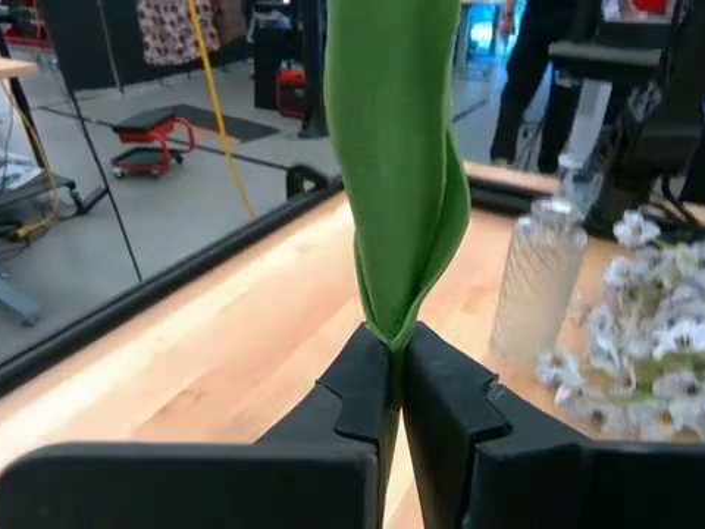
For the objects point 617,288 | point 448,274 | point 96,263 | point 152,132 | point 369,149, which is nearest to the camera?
point 369,149

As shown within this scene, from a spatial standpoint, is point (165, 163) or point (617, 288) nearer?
point (617, 288)

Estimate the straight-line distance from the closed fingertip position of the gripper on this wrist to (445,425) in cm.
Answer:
4.0

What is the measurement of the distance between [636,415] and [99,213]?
9.239 feet

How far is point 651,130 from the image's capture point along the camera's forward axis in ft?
1.65

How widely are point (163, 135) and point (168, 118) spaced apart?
0.14 metres

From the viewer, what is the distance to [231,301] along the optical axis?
1.561 ft

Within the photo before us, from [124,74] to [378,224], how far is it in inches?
219.49

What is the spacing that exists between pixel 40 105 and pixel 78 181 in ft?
5.64

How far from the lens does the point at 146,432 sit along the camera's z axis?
0.34 metres

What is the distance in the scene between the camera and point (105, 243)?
2337 mm

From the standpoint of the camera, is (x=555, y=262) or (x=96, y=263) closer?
(x=555, y=262)

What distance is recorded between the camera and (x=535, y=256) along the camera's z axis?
35.6 cm

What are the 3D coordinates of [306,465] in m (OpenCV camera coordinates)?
(-0.003, 0.014, 0.034)

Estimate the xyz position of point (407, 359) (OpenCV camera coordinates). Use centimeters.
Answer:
(1.1, 1.8, 9.2)

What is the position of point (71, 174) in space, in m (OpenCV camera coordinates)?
(-1.790, -0.574, 2.990)

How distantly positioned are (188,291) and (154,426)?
0.572 ft

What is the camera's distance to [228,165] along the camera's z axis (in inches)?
125.85

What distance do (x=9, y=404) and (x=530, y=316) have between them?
0.41 meters

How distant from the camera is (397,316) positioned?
95mm

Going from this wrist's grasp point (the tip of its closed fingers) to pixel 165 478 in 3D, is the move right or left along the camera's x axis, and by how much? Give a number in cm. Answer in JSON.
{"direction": "left", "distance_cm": 2.2}

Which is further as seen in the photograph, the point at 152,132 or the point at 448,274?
the point at 152,132

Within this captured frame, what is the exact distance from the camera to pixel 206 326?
0.44m

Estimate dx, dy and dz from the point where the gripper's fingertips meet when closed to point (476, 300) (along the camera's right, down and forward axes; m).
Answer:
(0.117, 0.016, 0.373)

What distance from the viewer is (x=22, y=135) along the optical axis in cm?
293.5

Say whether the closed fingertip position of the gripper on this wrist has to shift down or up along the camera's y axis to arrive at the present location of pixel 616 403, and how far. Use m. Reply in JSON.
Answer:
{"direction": "down", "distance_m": 0.079}

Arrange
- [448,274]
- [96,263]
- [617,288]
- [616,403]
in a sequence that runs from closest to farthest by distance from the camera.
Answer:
[616,403] < [617,288] < [448,274] < [96,263]
